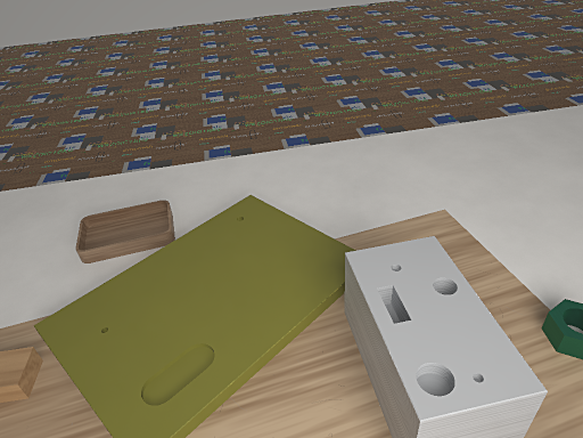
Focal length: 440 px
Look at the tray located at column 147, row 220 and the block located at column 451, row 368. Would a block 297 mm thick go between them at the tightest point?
no

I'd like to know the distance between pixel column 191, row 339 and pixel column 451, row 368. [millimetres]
~166 mm

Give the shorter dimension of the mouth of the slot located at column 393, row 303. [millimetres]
~10 mm

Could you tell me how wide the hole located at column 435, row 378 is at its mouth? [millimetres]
~18 mm

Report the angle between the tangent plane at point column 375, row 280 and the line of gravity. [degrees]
~90 deg

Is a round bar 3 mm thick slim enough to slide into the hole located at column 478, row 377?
yes

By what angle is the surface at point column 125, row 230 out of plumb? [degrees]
~90 deg

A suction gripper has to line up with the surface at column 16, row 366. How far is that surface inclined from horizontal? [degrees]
~0 deg

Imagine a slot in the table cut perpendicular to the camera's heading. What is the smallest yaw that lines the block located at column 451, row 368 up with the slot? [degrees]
~79 deg

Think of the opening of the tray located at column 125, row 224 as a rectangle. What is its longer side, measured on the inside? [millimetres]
~78 mm

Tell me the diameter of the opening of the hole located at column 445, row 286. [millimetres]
~14 mm

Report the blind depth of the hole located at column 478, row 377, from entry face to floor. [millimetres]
~4 mm

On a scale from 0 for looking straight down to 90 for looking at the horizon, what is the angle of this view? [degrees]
~53 deg

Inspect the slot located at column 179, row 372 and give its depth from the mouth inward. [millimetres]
~4 mm

